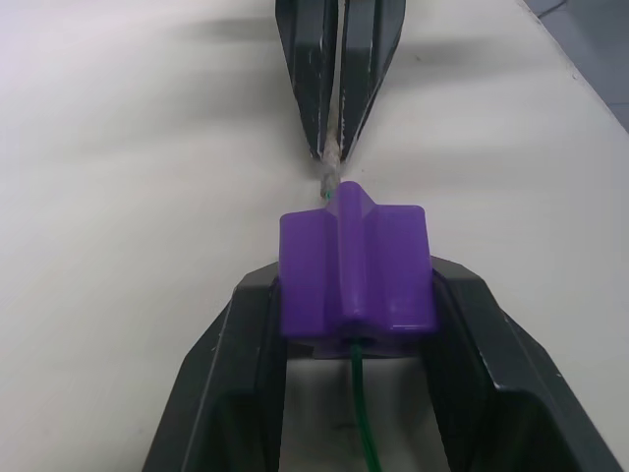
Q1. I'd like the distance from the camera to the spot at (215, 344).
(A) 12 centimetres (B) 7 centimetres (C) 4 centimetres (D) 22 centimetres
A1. B

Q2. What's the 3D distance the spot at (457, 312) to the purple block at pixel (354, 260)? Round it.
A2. 2 centimetres.

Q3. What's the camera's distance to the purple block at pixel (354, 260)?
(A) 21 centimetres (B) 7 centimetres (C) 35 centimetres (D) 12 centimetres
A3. B

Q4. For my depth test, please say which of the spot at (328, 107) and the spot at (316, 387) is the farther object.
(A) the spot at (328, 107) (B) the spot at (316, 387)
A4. A

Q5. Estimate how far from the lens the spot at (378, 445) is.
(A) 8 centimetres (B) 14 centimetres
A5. A

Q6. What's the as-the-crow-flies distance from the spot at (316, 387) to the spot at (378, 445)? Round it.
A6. 2 centimetres.

